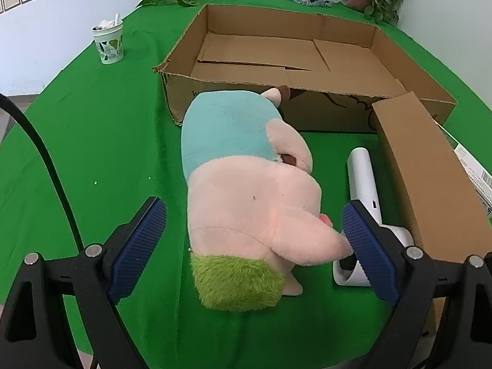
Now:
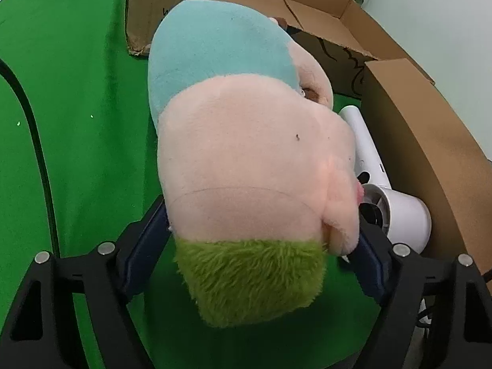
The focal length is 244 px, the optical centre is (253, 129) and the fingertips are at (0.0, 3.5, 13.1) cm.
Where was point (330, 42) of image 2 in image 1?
[334, 93]
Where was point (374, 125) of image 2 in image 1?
[382, 161]
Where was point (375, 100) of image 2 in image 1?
[381, 139]
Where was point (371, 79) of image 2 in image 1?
[376, 120]
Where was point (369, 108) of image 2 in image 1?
[381, 145]
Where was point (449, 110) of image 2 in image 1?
[445, 144]
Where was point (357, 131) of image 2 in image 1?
[358, 171]
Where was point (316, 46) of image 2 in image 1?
[322, 100]
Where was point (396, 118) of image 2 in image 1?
[392, 157]
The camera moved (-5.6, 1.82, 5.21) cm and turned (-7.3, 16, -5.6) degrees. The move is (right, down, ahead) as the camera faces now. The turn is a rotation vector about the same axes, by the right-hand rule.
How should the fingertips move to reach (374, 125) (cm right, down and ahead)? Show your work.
In image 1: (382, 161)
Lens distortion: significant, but it mostly cancels in the depth
Without the rotation = (382, 161) rotated by (7.3, -16, 5.6) degrees = (302, 136)
Parallax in x = 302 - 374 = -72 px
Pixels from centre = 302 - 253 = 49 px
Depth = (focal length × move right - pixels from centre × move ahead) / parallax = (244 × (-5.6) - 49 × 5.21) / (-72) = (-1366.4 - 255.29) / (-72) = -1621.69 / (-72) = 22.5 cm
Right of the camera ≈ 12.3 cm
Down from the camera ≈ -0.4 cm
Offset = (right, down, depth) - fingertips = (12.3, -0.4, 22.5) - (0.0, 3.5, 13.1) = (12.3, -3.9, 9.4) cm
Between the fingers? no
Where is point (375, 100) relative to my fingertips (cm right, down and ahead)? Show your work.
In image 1: (381, 139)
Lens distortion: significant, but it mostly cancels in the depth
Without the rotation = (381, 139) rotated by (7.3, -16, 5.6) degrees = (304, 116)
Parallax in x = 304 - 375 = -71 px
Pixels from centre = 304 - 253 = 51 px
Depth = (focal length × move right - pixels from centre × move ahead) / parallax = (244 × (-5.6) - 51 × 5.21) / (-71) = (-1366.4 - 265.71) / (-71) = -1632.11 / (-71) = 23.0 cm
Right of the camera ≈ 12.7 cm
Down from the camera ≈ -3.0 cm
Offset = (right, down, depth) - fingertips = (12.7, -3.0, 23.0) - (0.0, 3.5, 13.1) = (12.7, -6.5, 9.9) cm
Between the fingers? no
